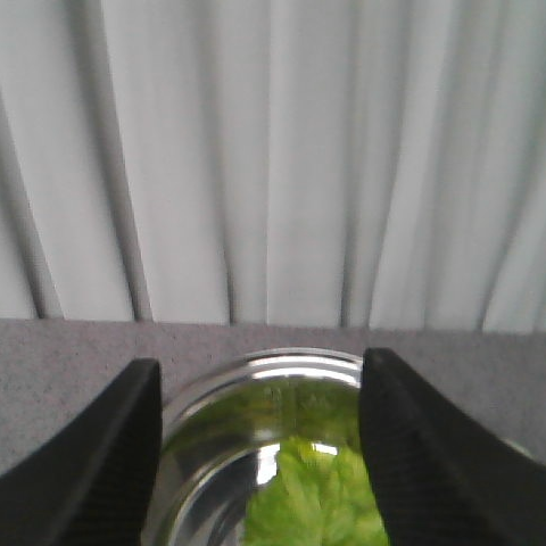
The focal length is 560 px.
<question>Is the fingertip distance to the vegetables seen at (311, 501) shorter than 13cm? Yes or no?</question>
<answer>No</answer>
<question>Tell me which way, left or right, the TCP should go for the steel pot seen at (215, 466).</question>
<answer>With the gripper as reference, the steel pot seen at (215, 466) sits to the left.</answer>
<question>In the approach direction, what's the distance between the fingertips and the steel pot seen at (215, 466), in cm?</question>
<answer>The forward offset of the steel pot seen at (215, 466) from the gripper's fingertips along the gripper's axis is 23.8cm.</answer>
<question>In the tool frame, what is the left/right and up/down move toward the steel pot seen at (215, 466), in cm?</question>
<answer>The alignment correction needed for the steel pot seen at (215, 466) in the gripper's own frame is 2.9cm to the left and 24.2cm down.</answer>
